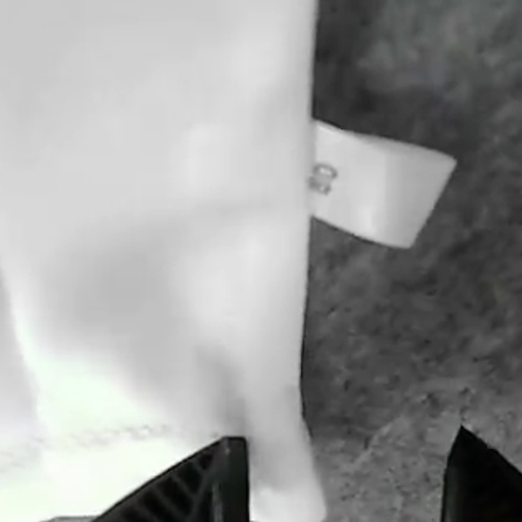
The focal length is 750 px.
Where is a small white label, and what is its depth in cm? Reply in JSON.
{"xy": [376, 183], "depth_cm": 10.6}
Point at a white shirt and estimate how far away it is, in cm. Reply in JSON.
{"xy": [68, 193], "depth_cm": 10.4}
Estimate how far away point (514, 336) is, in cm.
13.1
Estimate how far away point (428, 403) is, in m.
0.140
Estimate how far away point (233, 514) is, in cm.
12.1
